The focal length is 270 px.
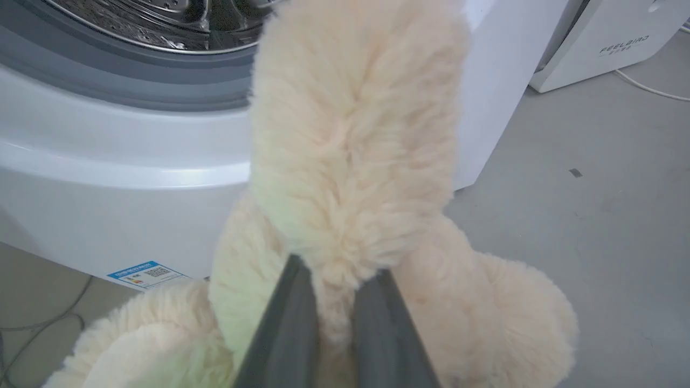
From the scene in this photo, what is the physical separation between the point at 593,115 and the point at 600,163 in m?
0.149

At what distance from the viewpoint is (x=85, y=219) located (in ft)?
0.868

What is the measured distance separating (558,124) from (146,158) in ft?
2.550

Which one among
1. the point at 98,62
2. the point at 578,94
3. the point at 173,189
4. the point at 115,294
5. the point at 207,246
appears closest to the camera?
the point at 98,62

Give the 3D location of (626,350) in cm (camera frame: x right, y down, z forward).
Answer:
(40.1, 23.0, 34.4)

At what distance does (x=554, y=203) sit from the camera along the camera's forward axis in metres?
0.487

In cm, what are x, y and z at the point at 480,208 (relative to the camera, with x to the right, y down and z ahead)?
(26.1, 4.0, 50.0)

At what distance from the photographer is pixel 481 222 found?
0.483 meters

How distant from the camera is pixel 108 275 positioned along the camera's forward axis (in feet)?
1.170

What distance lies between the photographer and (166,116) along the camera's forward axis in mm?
231

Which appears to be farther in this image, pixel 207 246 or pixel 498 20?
pixel 207 246

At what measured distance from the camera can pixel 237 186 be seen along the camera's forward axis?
0.294 metres

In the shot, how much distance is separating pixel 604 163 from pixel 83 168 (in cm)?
82.6

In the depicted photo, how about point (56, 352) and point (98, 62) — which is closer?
point (98, 62)

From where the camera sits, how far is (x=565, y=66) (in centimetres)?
57.6

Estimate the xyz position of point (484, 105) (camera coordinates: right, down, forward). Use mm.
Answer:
(173, -100, 319)

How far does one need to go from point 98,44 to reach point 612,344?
70.2 cm

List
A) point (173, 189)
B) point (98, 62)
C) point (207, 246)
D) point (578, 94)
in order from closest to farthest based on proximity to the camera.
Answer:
point (98, 62), point (173, 189), point (207, 246), point (578, 94)

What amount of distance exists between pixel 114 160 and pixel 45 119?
0.190 ft

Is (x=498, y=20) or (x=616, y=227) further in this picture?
(x=616, y=227)

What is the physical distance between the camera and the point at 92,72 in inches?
7.31

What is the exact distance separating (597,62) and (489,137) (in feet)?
1.643

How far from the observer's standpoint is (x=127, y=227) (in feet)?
0.964
